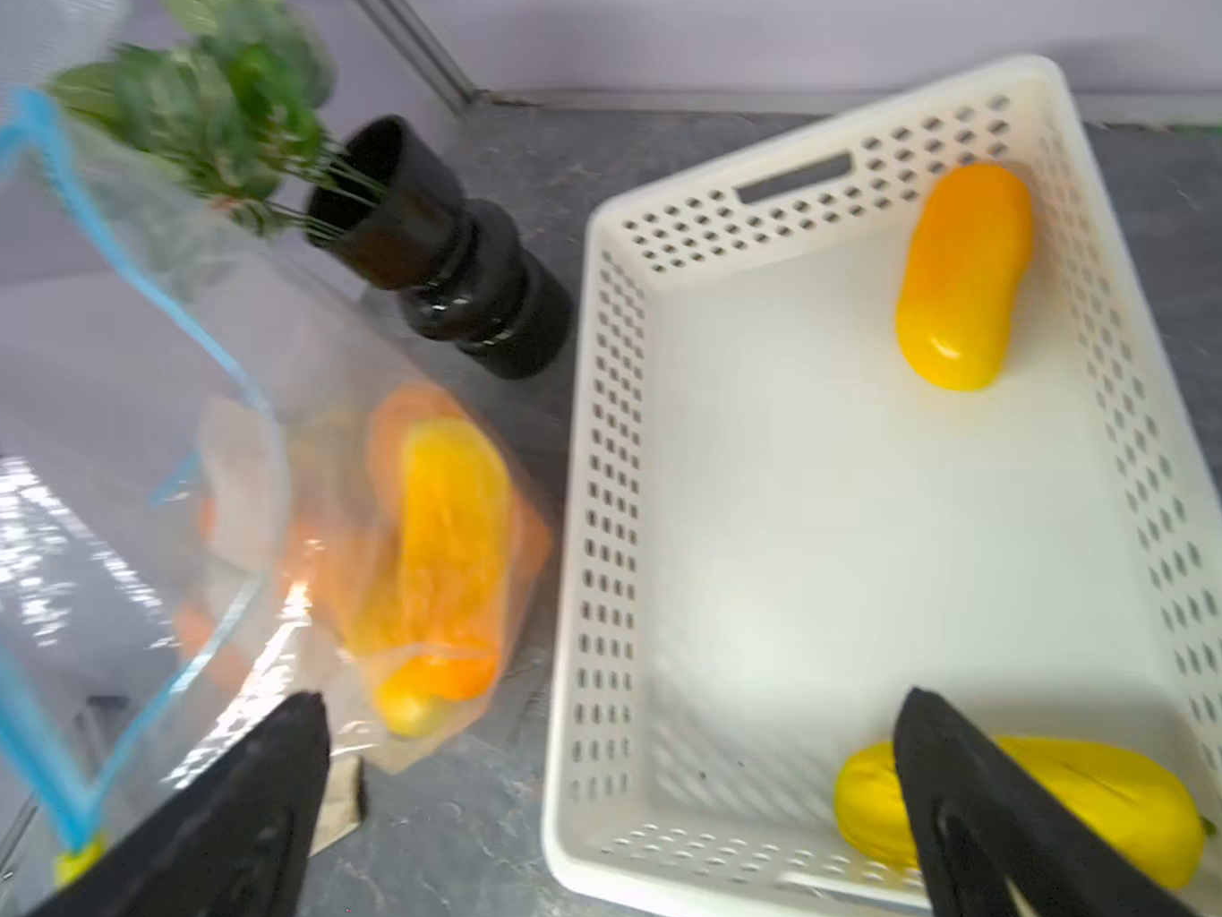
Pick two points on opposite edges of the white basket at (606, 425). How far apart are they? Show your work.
Actual span ≈ 26.9 cm
Edges: (549, 731), (1216, 488)
Apparent span = √((1216 - 549)² + (731 - 488)²) = 710 px
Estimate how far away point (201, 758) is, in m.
0.200
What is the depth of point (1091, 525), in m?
0.268
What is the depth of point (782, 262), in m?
0.398
